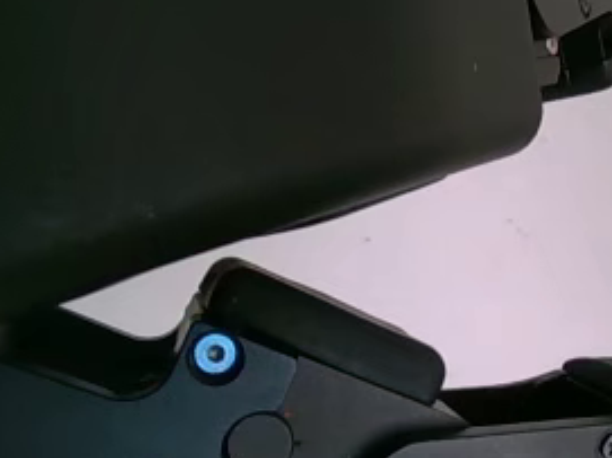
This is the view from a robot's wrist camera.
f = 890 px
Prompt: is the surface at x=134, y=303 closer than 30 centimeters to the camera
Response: yes

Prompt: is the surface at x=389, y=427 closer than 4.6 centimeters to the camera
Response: no

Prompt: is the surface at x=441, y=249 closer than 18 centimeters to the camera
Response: no

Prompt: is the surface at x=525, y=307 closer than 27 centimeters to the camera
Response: no

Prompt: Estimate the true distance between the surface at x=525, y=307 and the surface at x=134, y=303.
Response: around 18.1 centimeters

